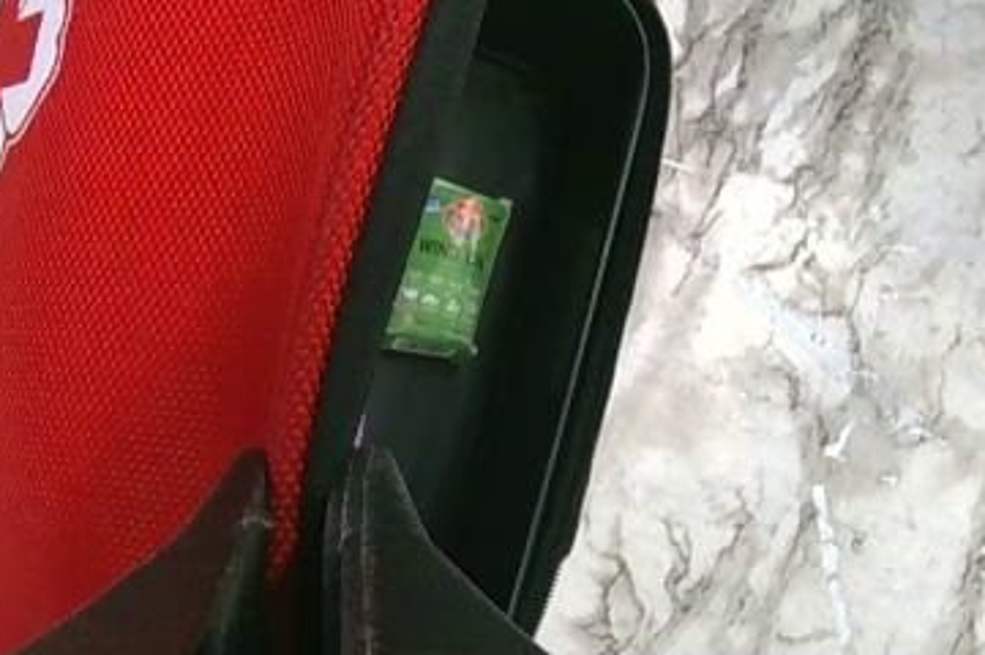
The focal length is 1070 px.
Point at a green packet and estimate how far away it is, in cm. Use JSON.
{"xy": [451, 260], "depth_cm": 36.5}
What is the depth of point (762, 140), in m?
0.436
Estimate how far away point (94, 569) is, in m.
0.162
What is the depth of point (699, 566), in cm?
41.0
